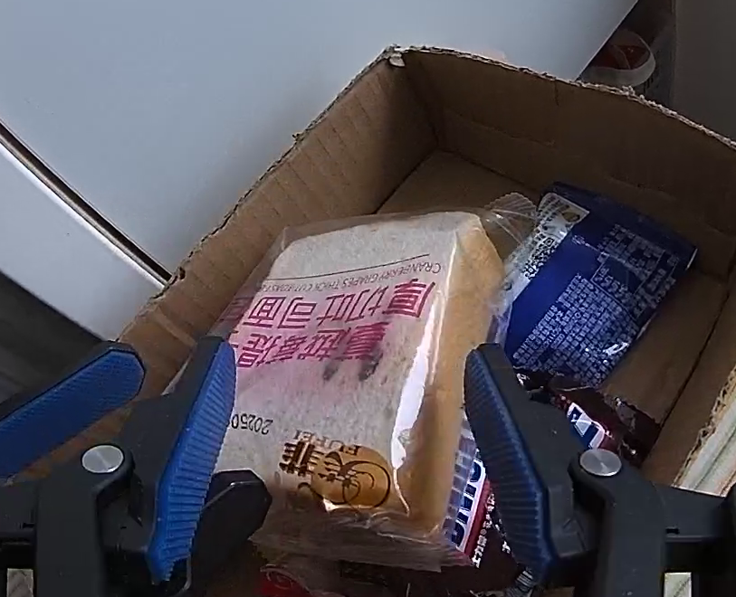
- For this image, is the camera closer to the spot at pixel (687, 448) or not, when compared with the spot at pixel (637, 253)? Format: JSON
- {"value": true}
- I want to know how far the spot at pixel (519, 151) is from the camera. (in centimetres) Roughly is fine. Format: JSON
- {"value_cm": 22}
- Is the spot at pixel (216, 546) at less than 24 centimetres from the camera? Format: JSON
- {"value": true}
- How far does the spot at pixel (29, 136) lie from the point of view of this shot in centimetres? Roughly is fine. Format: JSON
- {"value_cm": 17}
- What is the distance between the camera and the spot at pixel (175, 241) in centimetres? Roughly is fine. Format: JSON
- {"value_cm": 24}
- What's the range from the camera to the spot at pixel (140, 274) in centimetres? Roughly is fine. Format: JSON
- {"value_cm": 24}
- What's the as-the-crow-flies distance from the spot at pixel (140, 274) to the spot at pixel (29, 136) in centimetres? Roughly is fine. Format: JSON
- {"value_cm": 8}
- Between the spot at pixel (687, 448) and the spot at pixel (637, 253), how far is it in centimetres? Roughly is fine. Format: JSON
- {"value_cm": 9}
